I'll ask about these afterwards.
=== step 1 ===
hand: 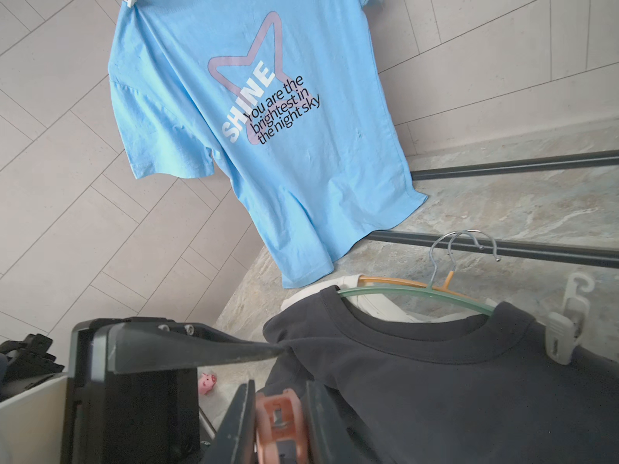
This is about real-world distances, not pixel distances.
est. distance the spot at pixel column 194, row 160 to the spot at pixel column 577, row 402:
53 centimetres
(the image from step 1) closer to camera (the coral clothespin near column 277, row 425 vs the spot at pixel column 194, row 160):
The coral clothespin near column 277, row 425
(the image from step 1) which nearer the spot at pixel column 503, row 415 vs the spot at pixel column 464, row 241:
The spot at pixel column 503, row 415
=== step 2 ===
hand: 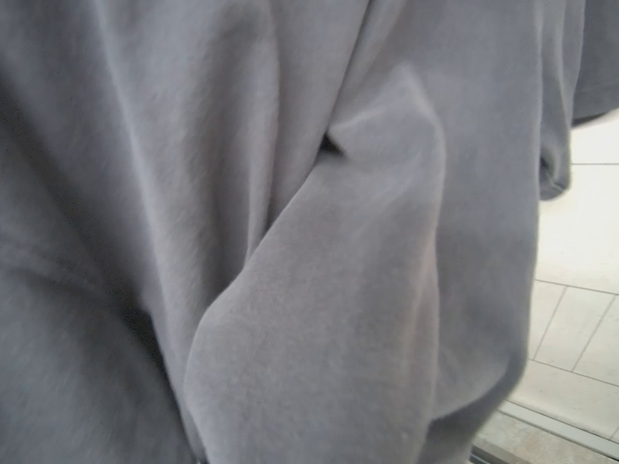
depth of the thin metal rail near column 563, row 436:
38 centimetres
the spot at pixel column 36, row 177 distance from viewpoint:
5 centimetres
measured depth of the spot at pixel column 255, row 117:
7 centimetres
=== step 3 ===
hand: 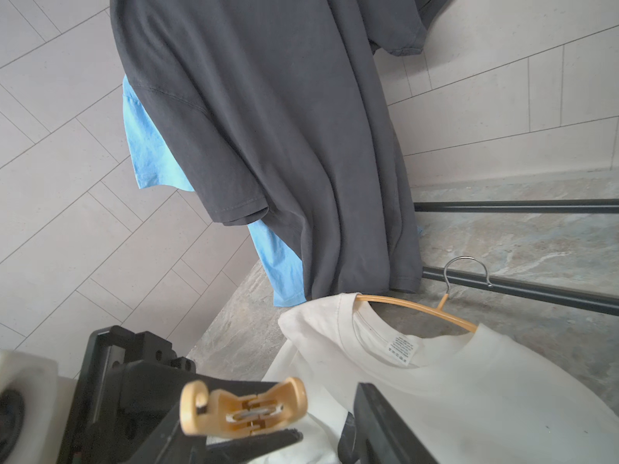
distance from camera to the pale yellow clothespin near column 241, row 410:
8 centimetres
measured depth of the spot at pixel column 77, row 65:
52 centimetres
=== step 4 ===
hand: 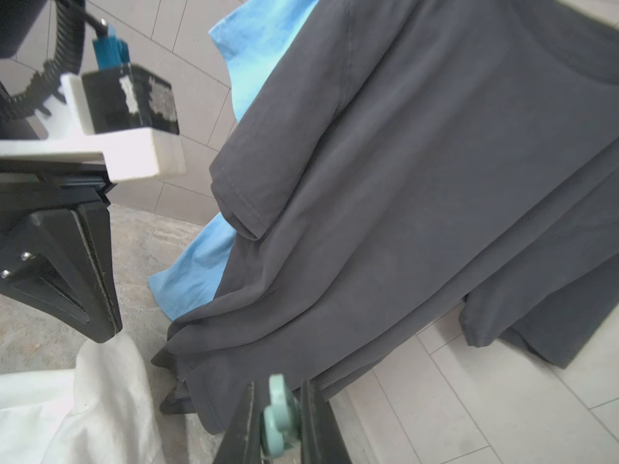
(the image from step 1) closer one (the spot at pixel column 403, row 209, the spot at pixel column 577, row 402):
The spot at pixel column 577, row 402
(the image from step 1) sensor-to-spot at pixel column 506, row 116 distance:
54 centimetres
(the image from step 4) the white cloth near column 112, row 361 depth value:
24 centimetres
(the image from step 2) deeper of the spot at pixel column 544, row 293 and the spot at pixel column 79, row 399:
The spot at pixel column 544, row 293
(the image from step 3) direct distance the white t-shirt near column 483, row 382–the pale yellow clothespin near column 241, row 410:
27 centimetres
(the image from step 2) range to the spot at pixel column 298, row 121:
7 centimetres
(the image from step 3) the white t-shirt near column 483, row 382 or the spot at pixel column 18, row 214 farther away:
The spot at pixel column 18, row 214
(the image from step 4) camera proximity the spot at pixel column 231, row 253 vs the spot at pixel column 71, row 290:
The spot at pixel column 71, row 290
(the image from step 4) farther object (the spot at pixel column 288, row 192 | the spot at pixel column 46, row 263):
The spot at pixel column 288, row 192
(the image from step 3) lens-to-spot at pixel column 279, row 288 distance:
60 centimetres
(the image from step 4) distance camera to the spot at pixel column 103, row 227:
16 centimetres
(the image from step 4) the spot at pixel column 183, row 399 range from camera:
33 centimetres
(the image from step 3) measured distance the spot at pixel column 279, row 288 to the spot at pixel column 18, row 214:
56 centimetres
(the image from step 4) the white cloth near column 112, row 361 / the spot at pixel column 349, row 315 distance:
27 centimetres
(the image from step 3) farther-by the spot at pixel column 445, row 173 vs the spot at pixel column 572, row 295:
28 centimetres
